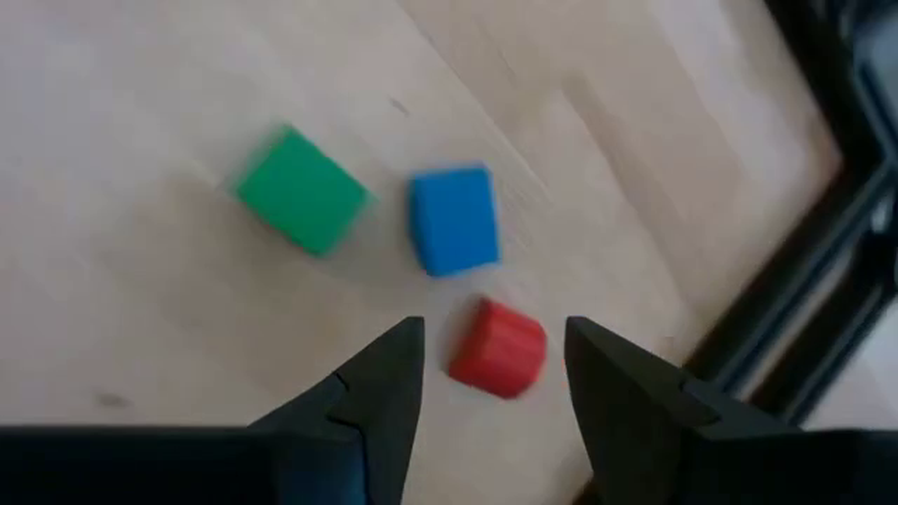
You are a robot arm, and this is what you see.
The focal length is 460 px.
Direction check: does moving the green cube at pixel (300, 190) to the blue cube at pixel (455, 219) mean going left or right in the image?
right
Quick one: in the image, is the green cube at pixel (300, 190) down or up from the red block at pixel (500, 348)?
up
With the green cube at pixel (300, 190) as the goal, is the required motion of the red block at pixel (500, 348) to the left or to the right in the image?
left
